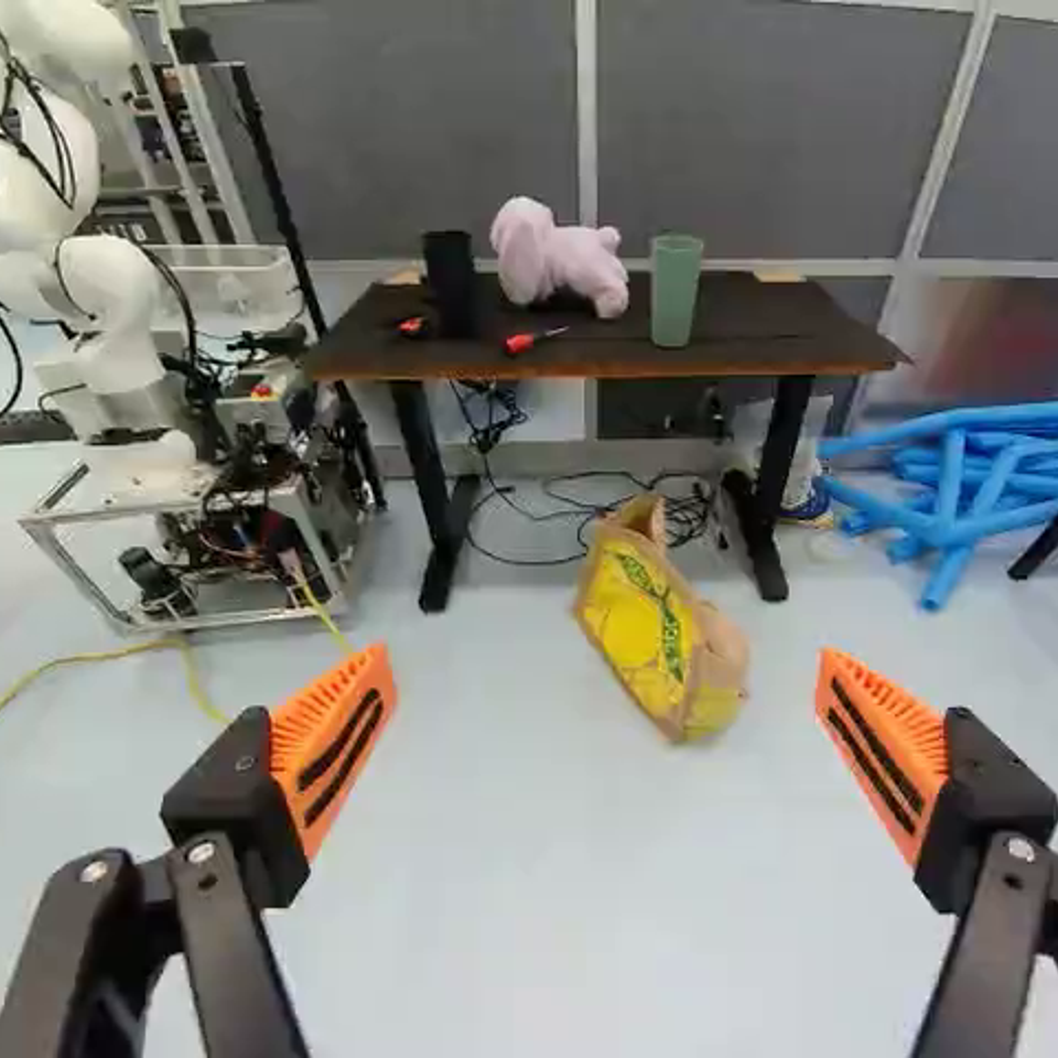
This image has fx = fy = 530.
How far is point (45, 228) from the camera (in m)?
0.723
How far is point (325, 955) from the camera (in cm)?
81.0
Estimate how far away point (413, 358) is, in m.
0.938
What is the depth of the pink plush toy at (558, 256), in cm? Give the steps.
Actual size ≈ 26.0 cm
Opposite edges: (491, 246), (624, 267)
Size in the image = sqrt((624 - 491)^2 + (267 - 246)^2) = 135 px
Depth = focal length * actual size / size in the image = 530 * 26.0 / 135 = 102.1 cm
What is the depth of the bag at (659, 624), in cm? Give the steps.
Actual size ≈ 46.5 cm
Opposite edges: (600, 526), (720, 727)
Size in the image = sqrt((720 - 600)^2 + (727 - 526)^2) = 234 px
Depth = focal length * actual size / size in the image = 530 * 46.5 / 234 = 105.3 cm
